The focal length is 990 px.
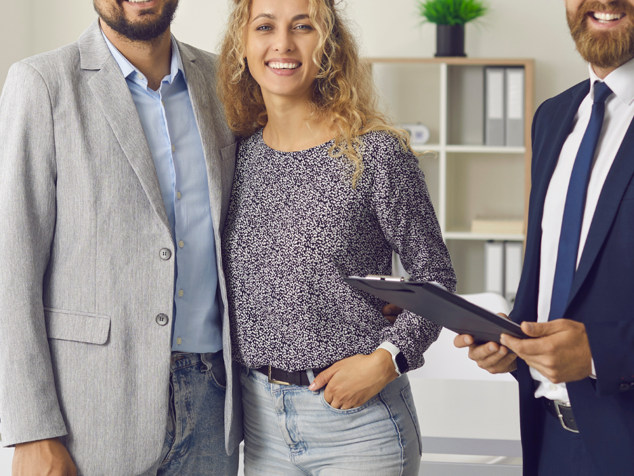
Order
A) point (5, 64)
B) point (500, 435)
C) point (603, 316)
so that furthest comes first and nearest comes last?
point (5, 64) → point (500, 435) → point (603, 316)

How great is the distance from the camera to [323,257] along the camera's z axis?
5.23 feet

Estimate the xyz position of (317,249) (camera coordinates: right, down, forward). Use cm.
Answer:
(0, 2, 160)

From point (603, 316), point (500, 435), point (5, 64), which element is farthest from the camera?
point (5, 64)

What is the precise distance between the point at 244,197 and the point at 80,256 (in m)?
0.30

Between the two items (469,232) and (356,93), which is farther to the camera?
(469,232)

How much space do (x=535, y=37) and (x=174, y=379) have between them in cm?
384

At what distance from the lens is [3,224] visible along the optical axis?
150cm

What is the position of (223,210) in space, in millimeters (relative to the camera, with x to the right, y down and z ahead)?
(-159, -46, 1664)

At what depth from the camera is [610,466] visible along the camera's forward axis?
1457mm

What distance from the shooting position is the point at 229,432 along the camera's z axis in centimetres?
164

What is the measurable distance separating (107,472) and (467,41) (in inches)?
154

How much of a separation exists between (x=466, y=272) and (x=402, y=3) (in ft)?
4.60

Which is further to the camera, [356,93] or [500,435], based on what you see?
[500,435]

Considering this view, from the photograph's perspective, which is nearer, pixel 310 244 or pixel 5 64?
pixel 310 244

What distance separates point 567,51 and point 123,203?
387 cm

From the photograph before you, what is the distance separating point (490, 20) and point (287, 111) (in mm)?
3555

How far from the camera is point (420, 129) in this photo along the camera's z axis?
4.96 m

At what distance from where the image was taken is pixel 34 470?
1512 millimetres

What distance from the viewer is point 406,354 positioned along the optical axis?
1.59 m

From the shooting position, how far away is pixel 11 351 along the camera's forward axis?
1504 millimetres

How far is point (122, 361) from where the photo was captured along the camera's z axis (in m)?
1.56

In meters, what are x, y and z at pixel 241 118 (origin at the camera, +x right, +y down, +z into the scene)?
(-0.14, -0.21, 1.76)
